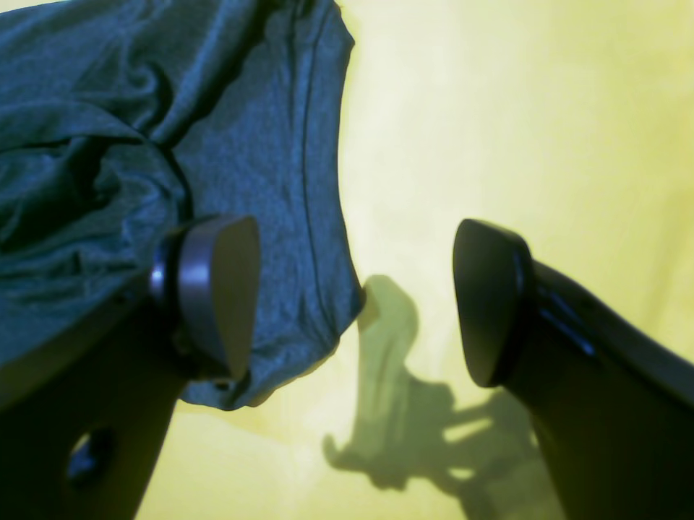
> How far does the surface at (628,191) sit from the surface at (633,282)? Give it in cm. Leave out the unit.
4.5
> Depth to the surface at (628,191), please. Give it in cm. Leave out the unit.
19.3
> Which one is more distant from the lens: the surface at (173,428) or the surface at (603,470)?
surface at (173,428)
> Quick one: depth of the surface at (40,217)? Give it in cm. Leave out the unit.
22.7
